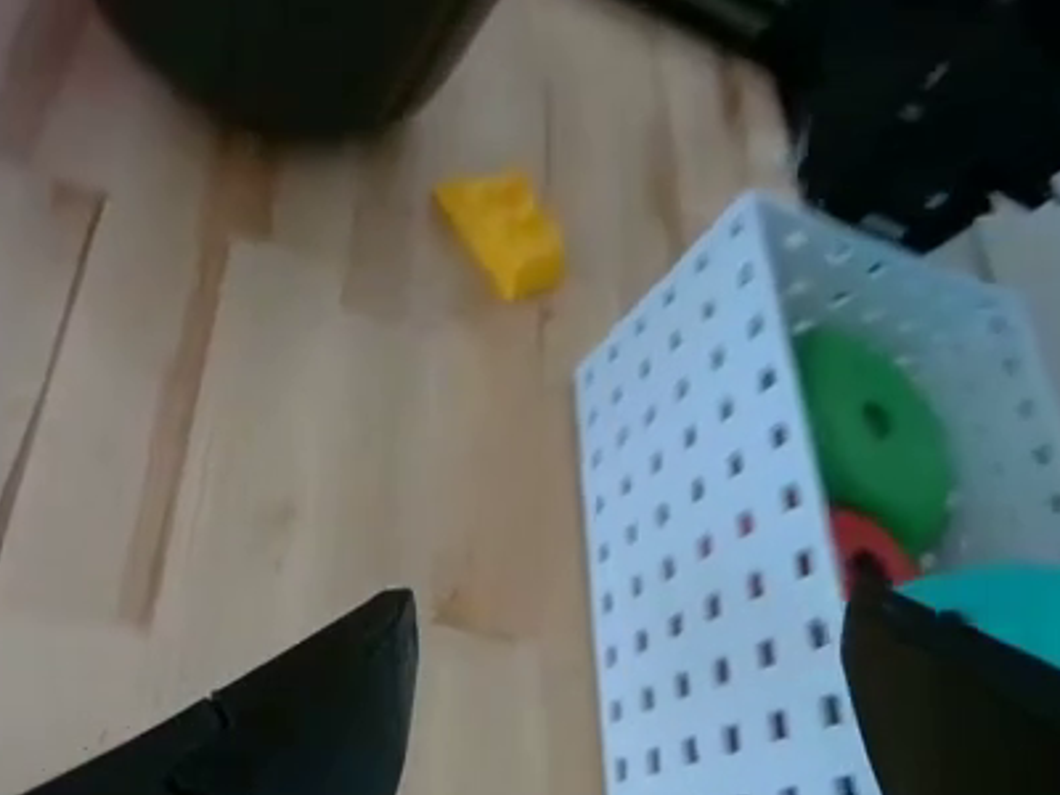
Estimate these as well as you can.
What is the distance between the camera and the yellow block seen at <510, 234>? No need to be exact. approximately 37 cm
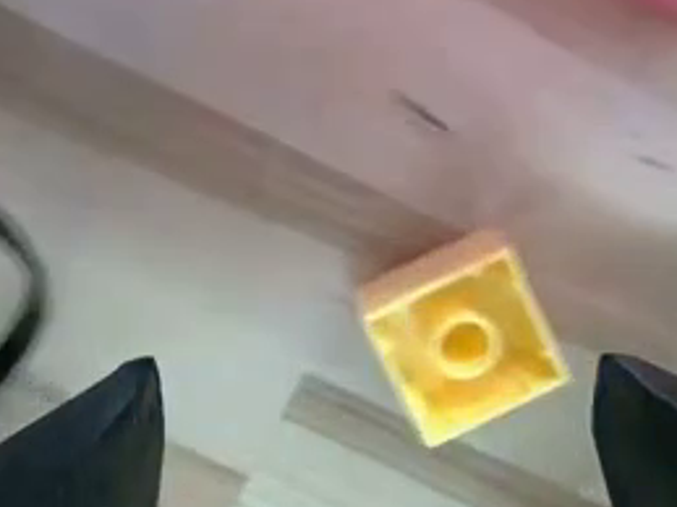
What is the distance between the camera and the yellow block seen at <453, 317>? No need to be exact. approximately 17 cm
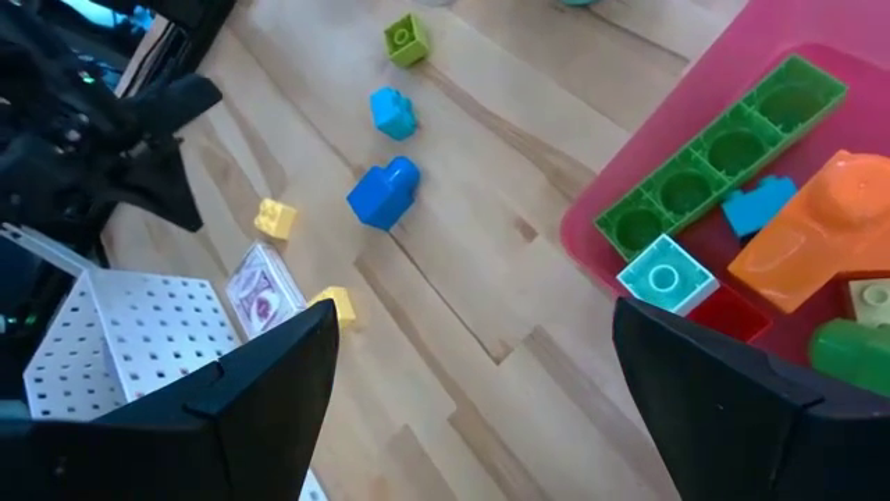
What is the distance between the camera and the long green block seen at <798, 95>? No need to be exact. approximately 22 cm
